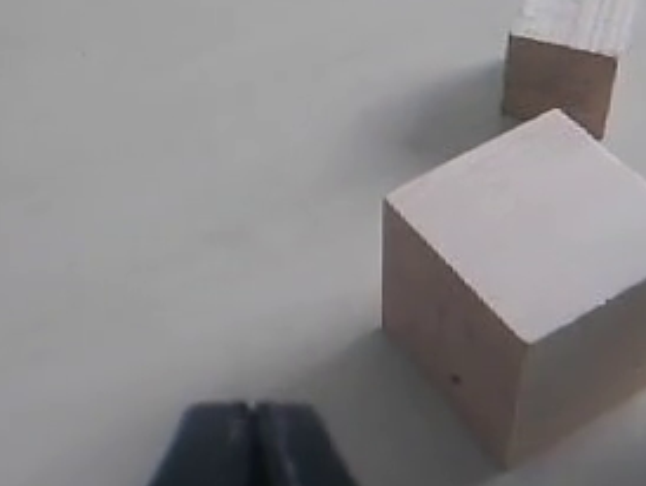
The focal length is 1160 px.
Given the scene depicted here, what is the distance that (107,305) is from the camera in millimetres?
484

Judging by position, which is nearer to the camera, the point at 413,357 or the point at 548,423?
the point at 548,423

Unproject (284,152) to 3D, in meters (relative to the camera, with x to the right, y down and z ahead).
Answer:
(-0.018, -0.043, 0.543)

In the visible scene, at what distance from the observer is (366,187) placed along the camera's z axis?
1.729ft

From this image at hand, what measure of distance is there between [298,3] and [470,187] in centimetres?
23.5

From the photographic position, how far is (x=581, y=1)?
535mm

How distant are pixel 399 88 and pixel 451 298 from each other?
190mm

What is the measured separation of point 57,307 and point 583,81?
252 mm

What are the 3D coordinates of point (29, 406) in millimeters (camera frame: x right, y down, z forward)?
(-115, 64, 452)

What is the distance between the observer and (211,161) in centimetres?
53.9

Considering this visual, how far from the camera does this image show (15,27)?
1.985 ft

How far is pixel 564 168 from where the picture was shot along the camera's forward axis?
1.385 feet

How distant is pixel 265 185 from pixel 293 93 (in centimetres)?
6.4

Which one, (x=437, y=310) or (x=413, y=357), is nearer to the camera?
(x=437, y=310)

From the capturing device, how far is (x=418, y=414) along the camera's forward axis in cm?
45.0

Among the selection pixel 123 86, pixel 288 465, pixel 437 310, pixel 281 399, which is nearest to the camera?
pixel 288 465

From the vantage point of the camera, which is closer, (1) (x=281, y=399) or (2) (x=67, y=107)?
(1) (x=281, y=399)

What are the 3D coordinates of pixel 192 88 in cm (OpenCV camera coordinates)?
(-6.5, -7.7, 57.2)

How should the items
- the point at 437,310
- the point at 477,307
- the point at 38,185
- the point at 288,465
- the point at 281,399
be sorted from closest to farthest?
the point at 288,465 → the point at 477,307 → the point at 437,310 → the point at 281,399 → the point at 38,185

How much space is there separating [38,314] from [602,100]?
266mm

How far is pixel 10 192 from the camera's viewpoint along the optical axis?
1.732 feet

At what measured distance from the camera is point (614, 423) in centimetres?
44.7
